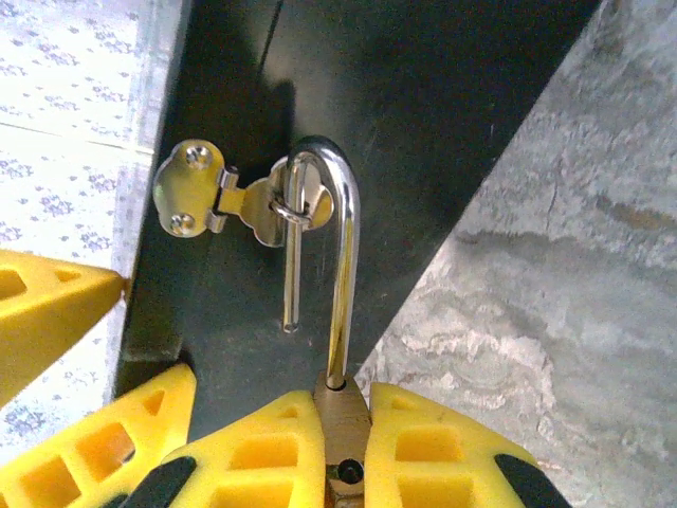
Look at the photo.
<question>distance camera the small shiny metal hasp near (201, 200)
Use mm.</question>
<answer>Looks like 81 millimetres.</answer>
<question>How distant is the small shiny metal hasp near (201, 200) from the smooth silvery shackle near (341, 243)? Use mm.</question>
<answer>29 millimetres</answer>
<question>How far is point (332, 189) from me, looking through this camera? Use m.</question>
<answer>It's roughly 0.075 metres from the lens.</answer>
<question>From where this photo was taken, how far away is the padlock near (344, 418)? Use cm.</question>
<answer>Close to 8.2 centimetres.</answer>
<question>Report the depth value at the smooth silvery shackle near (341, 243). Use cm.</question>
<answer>Somewhere near 7.7 centimetres.</answer>
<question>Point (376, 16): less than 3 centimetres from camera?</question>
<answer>Nope.</answer>
